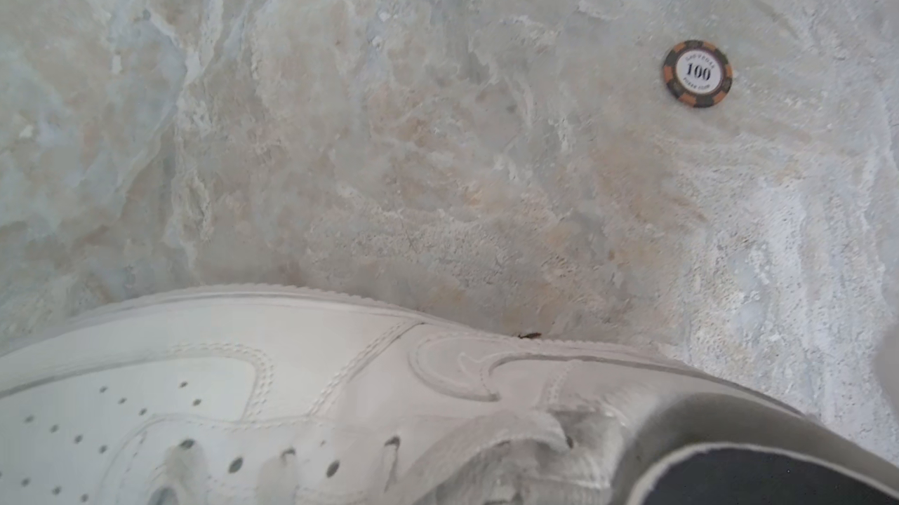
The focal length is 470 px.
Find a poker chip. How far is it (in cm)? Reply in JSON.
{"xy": [697, 73], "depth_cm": 26.8}
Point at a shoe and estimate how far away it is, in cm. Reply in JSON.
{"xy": [224, 467], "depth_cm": 13.7}
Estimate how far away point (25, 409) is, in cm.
15.1
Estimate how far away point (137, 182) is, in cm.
22.8
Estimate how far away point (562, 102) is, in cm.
25.8
